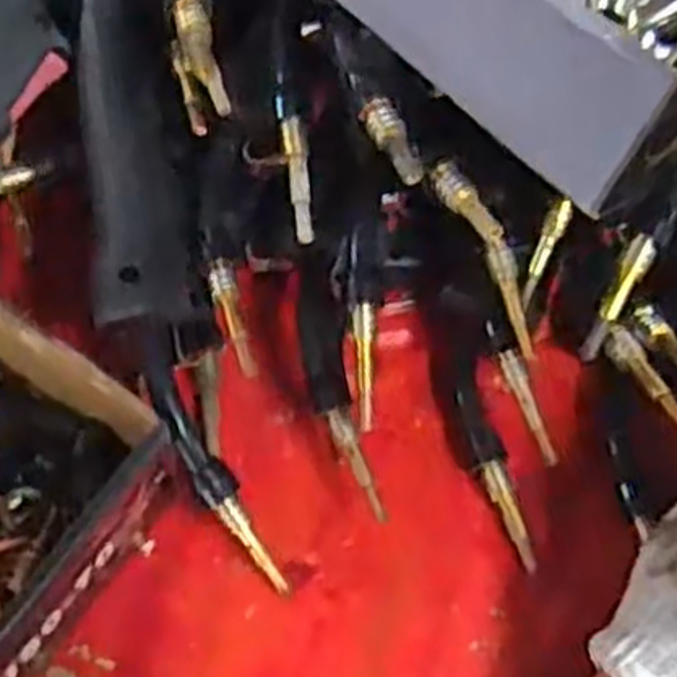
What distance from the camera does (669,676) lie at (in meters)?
0.378

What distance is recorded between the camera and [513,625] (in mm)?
445

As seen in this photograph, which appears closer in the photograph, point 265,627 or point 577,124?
point 577,124

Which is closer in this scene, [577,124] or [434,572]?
[577,124]

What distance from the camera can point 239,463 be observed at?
0.475 metres

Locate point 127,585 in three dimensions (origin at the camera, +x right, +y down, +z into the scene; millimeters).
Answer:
(-87, 100, 442)

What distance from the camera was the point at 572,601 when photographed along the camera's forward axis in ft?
1.460

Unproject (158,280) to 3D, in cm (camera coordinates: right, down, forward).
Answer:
(-7.1, -2.3, 41.9)

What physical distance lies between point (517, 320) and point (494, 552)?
0.323ft

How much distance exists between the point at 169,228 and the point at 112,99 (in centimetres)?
5.9

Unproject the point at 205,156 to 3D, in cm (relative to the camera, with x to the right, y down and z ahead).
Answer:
(-5.6, -7.7, 44.7)

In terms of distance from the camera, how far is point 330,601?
0.444m

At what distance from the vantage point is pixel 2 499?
0.437 meters

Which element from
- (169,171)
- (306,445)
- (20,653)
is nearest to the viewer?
(20,653)

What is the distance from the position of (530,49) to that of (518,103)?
0.068 ft

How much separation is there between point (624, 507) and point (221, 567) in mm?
171

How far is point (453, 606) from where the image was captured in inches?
17.67

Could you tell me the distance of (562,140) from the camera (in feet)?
1.137

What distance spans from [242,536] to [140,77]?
19.3 cm

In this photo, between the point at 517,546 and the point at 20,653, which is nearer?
the point at 20,653

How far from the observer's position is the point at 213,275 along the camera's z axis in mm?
426

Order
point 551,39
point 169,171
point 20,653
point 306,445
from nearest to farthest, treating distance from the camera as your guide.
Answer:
point 551,39, point 20,653, point 169,171, point 306,445

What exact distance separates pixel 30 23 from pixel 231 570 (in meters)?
0.241
